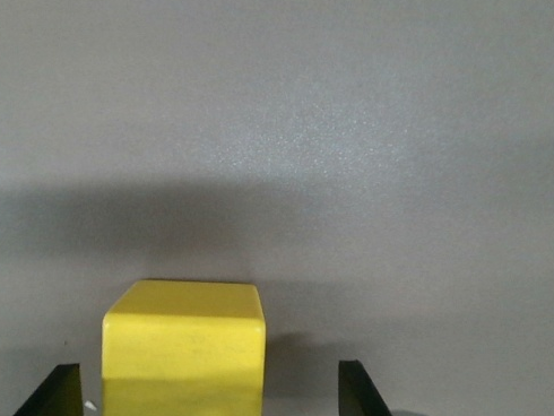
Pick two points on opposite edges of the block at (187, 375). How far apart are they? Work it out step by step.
Real size ≈ 5.1 cm
Endpoints: (102, 372), (262, 378)
Size in pixels = √((262 - 102)² + (378 - 372)²) = 160 px
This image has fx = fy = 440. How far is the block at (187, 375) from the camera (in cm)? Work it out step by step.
Distance from the camera = focal length · real size / size in pixels = 440 · 5.1 / 160 = 14.0 cm
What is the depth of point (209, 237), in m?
0.181
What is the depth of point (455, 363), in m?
0.185
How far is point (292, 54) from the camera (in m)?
0.176
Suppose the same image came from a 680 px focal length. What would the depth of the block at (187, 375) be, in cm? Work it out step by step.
Distance from the camera = focal length · real size / size in pixels = 680 · 5.1 / 160 = 21.7 cm
